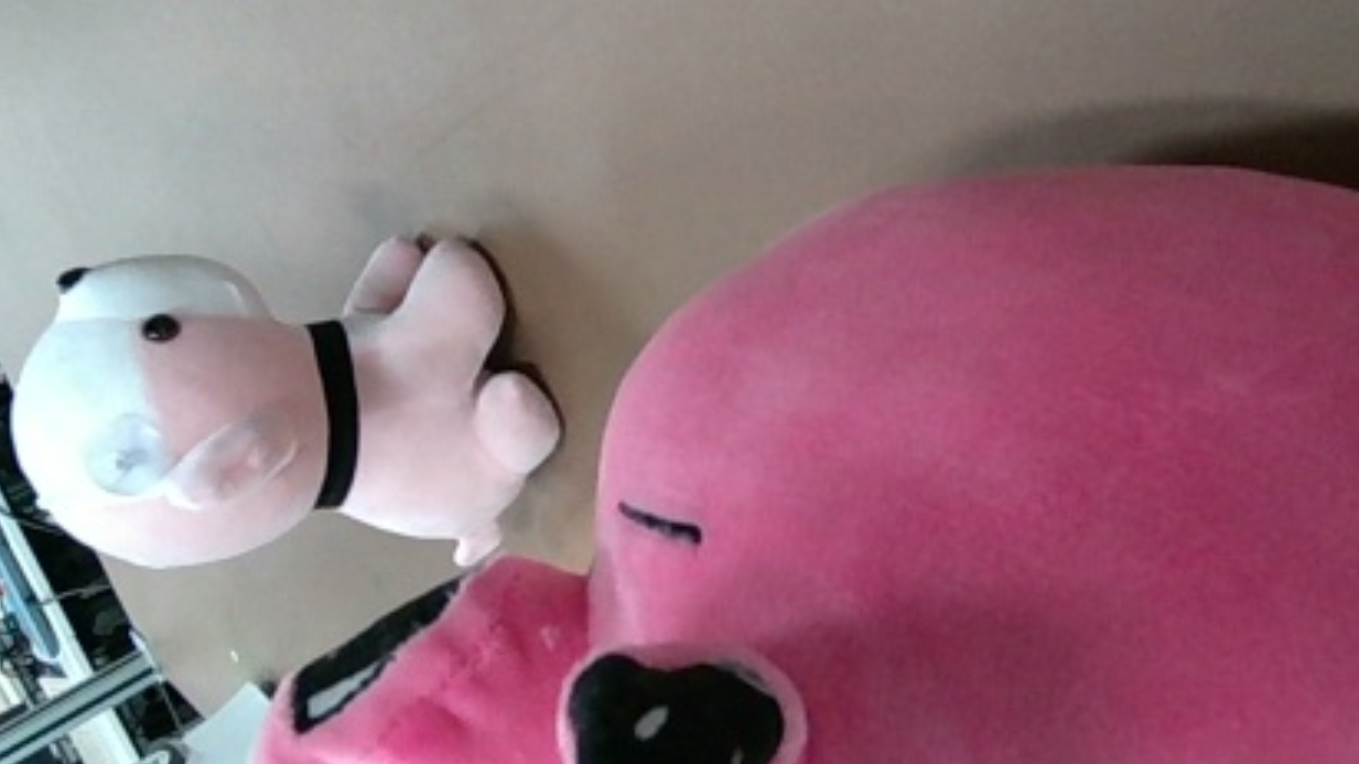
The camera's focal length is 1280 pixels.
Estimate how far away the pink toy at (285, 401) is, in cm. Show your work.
Physical size ~ 18.6 cm
Endpoints: (14, 405), (546, 398)
Size in the image = sqrt((546 - 14)**2 + (405 - 398)**2) = 532 px
Depth = focal length * physical size / size in the image = 1280 * 18.6 / 532 = 44.8 cm
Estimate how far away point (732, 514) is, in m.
0.19
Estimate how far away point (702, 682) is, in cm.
15.2
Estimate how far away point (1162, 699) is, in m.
0.17
